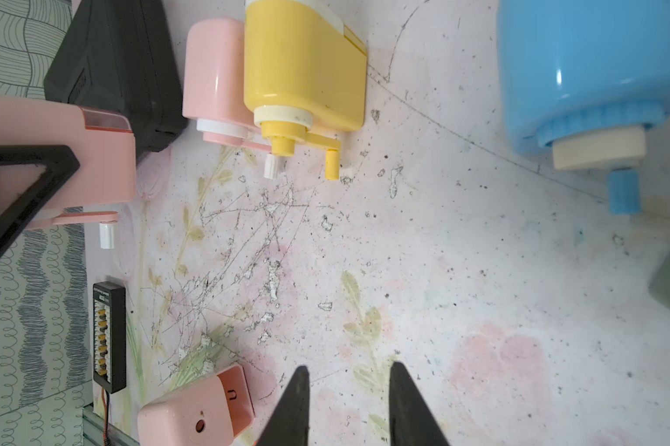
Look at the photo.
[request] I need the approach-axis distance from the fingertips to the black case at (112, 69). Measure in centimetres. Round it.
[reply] 27cm.
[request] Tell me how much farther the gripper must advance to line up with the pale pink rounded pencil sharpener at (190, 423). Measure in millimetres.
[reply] 76mm.
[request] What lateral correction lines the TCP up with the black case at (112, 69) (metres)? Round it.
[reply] Left 0.24m.
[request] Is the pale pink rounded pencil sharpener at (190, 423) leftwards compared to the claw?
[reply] Yes.
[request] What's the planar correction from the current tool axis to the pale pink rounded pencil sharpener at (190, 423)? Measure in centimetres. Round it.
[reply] Left 12cm, down 16cm.
